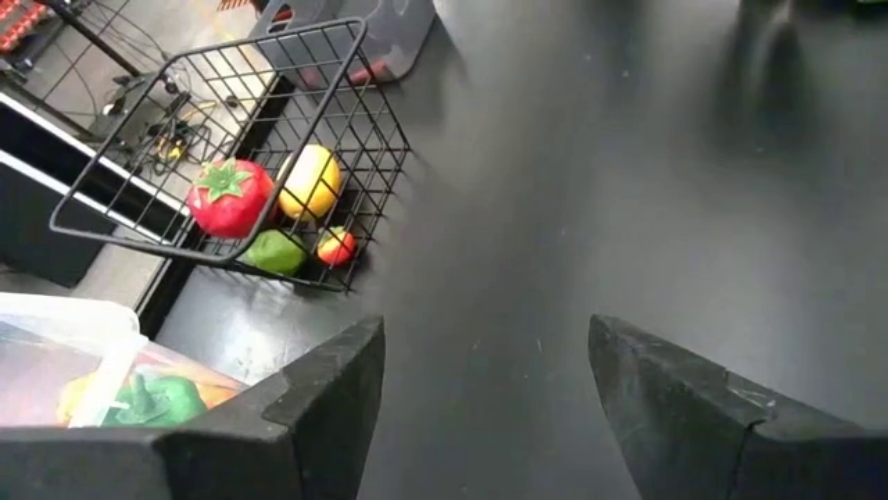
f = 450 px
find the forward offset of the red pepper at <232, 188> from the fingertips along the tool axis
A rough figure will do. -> The red pepper at <232, 188>: 27 cm.
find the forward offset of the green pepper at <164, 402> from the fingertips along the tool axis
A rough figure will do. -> The green pepper at <164, 402>: 13 cm.
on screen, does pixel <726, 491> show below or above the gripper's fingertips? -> Pixel <726, 491> appears below the gripper's fingertips in the picture.
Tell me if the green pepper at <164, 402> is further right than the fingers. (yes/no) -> No
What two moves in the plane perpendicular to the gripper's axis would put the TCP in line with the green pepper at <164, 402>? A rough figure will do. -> You'd move 19 cm left and 13 cm down.
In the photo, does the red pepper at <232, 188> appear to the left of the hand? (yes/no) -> Yes
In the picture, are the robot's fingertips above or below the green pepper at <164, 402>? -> The robot's fingertips appear above the green pepper at <164, 402> in the picture.
